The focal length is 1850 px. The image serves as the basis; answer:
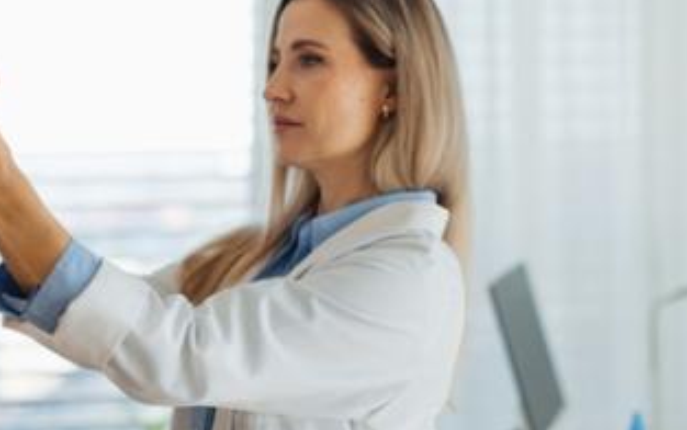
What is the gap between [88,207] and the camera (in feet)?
12.1

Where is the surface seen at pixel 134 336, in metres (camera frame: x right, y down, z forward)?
(-0.19, 0.11, 1.66)

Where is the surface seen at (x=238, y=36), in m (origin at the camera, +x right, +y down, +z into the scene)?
(-0.21, -0.36, 3.75)

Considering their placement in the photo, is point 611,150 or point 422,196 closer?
point 422,196

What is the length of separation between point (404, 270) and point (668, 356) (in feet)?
6.55

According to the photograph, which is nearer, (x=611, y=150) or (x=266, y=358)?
(x=266, y=358)

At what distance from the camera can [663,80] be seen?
376cm

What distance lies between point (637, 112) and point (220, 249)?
171cm

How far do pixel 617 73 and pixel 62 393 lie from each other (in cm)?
129

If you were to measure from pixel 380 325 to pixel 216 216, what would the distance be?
1933 mm

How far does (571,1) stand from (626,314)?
641 mm

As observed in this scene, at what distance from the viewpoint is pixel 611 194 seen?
3.76 m

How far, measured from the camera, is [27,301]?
168 centimetres

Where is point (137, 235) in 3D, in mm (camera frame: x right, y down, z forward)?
(-416, 42, 3726)

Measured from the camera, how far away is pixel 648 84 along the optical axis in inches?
148

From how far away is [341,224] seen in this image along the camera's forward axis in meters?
2.07

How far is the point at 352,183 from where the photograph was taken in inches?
84.3

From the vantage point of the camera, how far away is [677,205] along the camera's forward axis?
378 centimetres

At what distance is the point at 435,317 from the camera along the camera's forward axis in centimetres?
193

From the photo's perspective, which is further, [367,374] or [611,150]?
[611,150]

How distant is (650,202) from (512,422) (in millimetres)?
523
